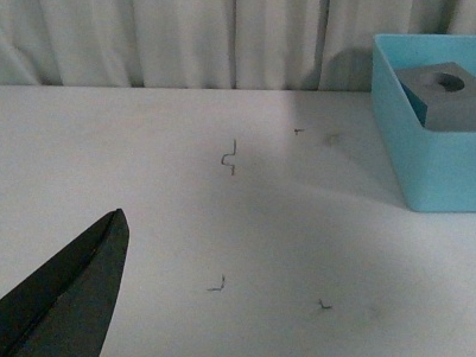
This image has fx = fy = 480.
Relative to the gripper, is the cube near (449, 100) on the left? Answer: No.
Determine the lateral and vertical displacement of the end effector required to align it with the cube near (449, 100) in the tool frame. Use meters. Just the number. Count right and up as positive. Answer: 0.183, -0.165
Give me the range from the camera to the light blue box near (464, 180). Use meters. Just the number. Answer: 0.455
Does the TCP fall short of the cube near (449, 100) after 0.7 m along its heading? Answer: No.
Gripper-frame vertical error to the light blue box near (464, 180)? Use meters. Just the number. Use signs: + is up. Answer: -0.212
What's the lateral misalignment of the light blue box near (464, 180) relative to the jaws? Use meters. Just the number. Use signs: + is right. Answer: 0.181
